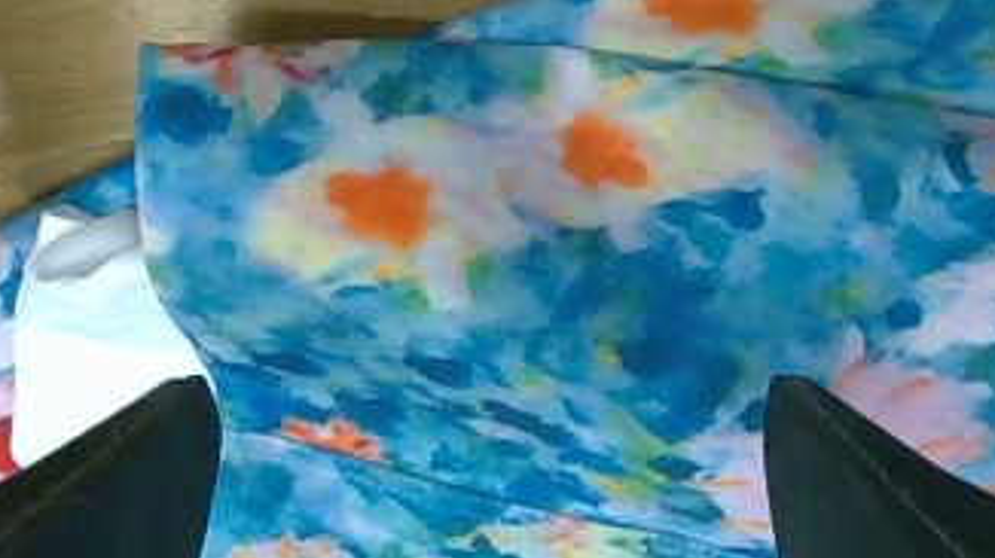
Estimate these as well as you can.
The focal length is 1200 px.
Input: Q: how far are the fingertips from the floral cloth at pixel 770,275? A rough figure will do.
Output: 8 cm
